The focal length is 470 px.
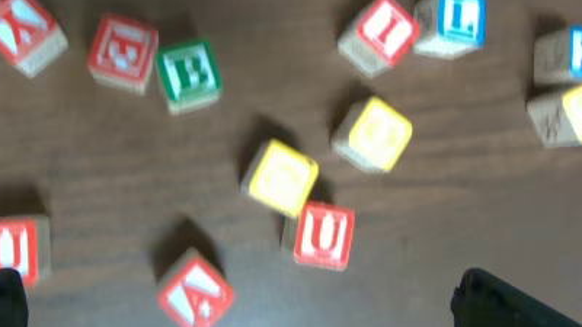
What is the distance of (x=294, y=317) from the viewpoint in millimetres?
285

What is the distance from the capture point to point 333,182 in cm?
29.3

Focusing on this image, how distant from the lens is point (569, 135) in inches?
12.21

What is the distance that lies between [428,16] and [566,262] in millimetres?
186

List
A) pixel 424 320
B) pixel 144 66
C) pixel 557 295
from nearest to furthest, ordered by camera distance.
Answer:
pixel 144 66 < pixel 424 320 < pixel 557 295

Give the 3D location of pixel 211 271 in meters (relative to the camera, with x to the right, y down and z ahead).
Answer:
(-0.041, 0.055, 0.242)

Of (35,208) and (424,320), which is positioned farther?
(424,320)

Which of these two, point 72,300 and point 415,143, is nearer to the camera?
point 72,300

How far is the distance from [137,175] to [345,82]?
0.454ft

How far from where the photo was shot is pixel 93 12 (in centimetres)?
25.8

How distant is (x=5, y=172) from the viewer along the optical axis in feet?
0.798

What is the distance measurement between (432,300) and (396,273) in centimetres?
2.9

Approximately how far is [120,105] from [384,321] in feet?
0.668

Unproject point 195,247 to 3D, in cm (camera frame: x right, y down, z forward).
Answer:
(-5.5, 4.8, 26.9)

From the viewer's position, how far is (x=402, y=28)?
0.275m

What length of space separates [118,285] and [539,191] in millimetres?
272

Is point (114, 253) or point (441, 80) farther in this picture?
point (441, 80)

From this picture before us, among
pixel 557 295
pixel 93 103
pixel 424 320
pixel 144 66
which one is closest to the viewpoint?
pixel 144 66

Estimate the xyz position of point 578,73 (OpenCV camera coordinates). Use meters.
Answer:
(0.174, -0.056, 0.305)

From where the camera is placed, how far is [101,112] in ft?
0.846

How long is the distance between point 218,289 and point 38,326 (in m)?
0.102

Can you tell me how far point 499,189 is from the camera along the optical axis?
0.323m

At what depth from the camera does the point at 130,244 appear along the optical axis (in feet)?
0.854
